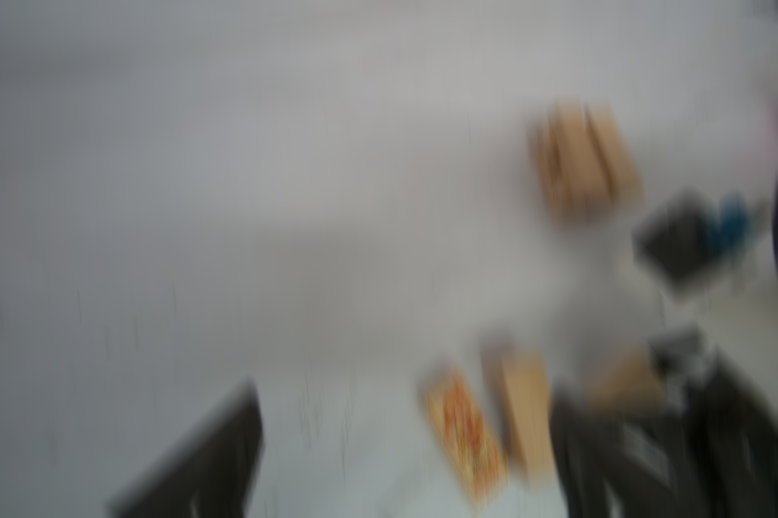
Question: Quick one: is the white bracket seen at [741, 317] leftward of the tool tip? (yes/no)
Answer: No

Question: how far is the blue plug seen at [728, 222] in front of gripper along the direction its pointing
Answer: Roughly 6.6cm ahead of the tips.

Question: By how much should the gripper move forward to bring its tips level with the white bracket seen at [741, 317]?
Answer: 5.0cm more.

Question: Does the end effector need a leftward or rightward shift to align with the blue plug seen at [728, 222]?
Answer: Right, that's it.

